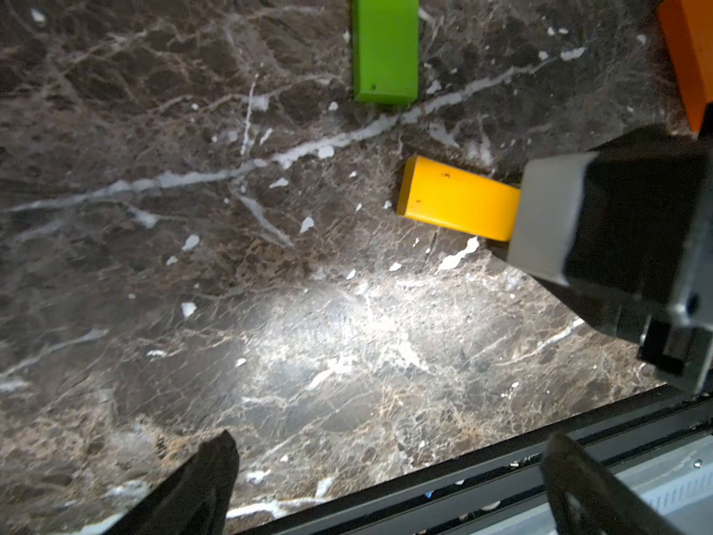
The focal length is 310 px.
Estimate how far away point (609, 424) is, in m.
0.267
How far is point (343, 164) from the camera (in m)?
0.163
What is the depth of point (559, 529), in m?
0.086
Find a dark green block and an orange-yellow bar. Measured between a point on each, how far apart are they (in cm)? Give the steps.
Dark green block: pixel (386, 20), depth ≈ 14.4 cm
Orange-yellow bar: pixel (452, 199), depth ≈ 16.5 cm
Offset across the image ≈ 8.0 cm
Depth offset = 16.5 - 14.4 = 2.1 cm
Straight-line distance = sqrt(offset across the image^2 + depth offset^2) = sqrt(8.0^2 + 2.1^2) = 8.3 cm
